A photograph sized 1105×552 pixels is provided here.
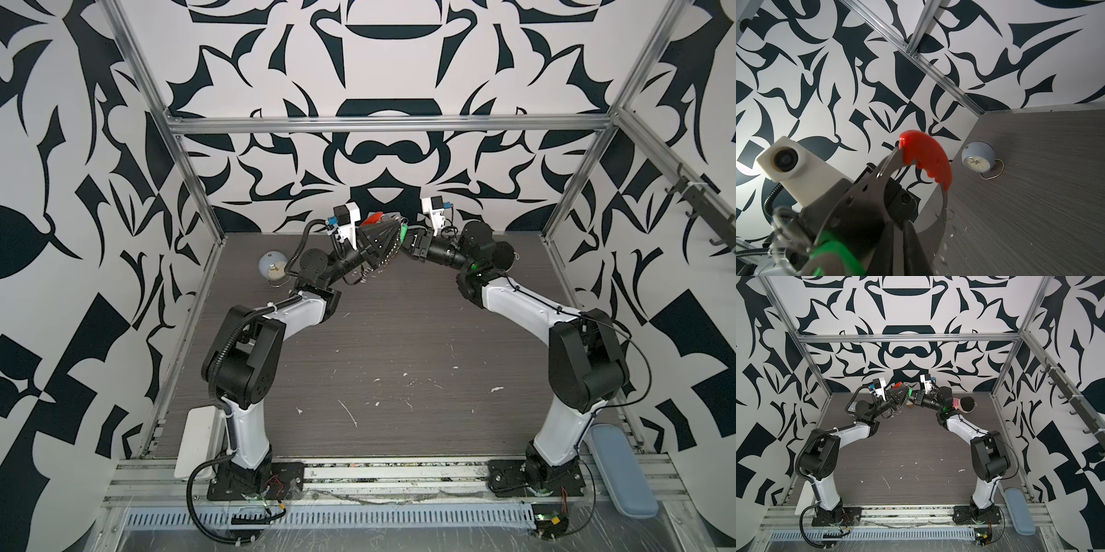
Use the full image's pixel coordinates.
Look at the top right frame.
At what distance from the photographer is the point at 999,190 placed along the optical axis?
44.6 centimetres

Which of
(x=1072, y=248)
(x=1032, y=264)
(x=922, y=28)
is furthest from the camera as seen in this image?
(x=922, y=28)

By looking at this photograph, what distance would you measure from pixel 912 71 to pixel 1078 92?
1.689ft

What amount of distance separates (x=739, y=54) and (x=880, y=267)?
0.857 m

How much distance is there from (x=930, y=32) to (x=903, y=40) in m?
0.164

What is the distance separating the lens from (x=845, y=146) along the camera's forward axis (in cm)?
62.9

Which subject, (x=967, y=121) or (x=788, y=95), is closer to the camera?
(x=788, y=95)

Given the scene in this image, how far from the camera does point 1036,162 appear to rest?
41.4 centimetres

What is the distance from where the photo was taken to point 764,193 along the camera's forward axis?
0.551 metres

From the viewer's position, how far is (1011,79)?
0.506 m

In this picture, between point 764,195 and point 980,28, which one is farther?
point 764,195

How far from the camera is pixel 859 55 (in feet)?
2.020

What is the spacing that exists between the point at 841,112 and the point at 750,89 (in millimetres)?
340

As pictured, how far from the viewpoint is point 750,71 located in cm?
50.3

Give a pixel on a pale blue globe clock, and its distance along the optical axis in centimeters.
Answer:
(977,159), 47.1 centimeters

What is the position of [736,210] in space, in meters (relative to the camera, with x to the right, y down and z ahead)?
(-0.751, 0.279, 0.526)

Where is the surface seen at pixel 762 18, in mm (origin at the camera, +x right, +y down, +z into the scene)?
(-591, -420, 503)

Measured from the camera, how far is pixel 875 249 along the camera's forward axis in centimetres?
6.8

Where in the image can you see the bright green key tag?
(833, 249)
